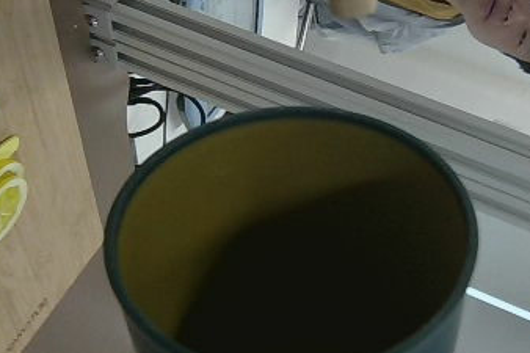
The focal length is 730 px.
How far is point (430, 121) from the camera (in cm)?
47.5
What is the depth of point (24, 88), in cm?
48.1
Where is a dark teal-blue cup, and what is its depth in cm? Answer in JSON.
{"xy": [292, 248], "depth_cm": 20.7}
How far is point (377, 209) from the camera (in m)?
0.19
